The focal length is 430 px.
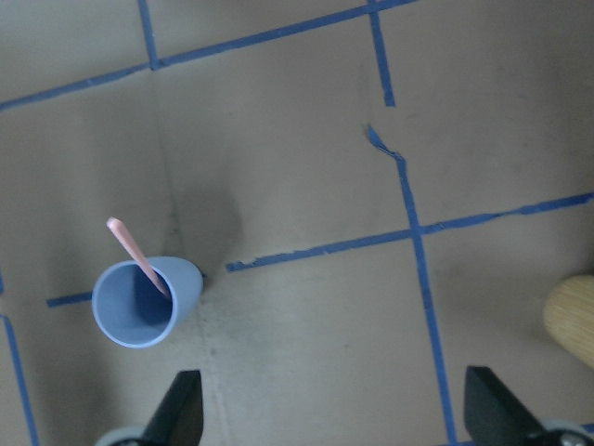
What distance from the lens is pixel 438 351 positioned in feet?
1.514

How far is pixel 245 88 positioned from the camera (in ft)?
1.532

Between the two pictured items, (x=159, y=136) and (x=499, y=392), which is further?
(x=159, y=136)

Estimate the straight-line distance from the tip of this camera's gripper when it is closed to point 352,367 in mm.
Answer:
331

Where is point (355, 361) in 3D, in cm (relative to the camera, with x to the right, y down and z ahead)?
(5.8, 15.6, 47.1)

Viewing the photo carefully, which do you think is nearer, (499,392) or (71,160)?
(499,392)

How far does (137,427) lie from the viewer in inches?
19.62

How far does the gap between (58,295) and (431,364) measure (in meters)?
0.433

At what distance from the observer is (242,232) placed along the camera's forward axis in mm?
476

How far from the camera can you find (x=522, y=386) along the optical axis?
45.5 centimetres

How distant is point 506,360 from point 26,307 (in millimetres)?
549

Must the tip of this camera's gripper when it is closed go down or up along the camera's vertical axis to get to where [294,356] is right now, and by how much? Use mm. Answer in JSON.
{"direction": "down", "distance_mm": 91}

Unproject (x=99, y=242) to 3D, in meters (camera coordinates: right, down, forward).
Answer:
(-0.233, 0.025, 0.493)

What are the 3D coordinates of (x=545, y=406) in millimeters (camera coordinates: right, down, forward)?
(258, 198, 454)

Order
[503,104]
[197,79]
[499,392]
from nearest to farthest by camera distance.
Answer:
[499,392] → [503,104] → [197,79]

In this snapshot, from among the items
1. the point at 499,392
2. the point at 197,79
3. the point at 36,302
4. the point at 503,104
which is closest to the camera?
the point at 499,392

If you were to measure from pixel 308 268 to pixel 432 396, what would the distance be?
0.632 ft

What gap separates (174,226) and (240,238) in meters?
0.077

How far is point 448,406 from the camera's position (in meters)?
0.463

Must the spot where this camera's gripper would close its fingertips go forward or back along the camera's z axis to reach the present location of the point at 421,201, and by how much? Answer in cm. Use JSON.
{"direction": "forward", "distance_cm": 29.5}

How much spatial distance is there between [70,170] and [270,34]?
0.275 m

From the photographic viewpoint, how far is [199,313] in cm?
48.6

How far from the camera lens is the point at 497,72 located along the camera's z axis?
44.1cm

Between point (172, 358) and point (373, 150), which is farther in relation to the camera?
point (172, 358)

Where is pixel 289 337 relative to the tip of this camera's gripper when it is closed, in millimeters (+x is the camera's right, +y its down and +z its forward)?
(-26, 71, 317)

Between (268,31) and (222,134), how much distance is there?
0.397 feet

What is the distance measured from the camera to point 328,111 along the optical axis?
46.0 cm
